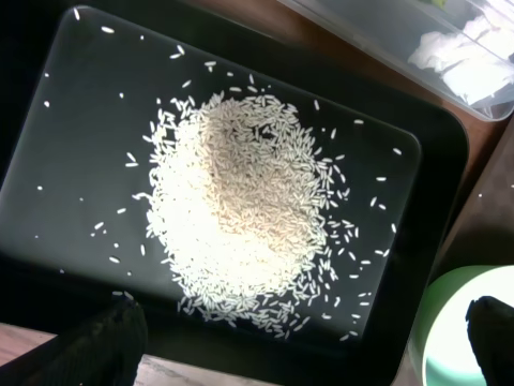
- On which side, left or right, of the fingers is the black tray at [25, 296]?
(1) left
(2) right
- (1) left
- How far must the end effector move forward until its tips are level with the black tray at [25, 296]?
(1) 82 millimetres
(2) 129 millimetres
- (1) 82 millimetres
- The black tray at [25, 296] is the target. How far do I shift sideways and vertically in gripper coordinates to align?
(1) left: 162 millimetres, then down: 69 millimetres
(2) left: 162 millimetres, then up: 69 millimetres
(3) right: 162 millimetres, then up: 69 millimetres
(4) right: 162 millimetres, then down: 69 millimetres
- (1) left: 162 millimetres, then down: 69 millimetres
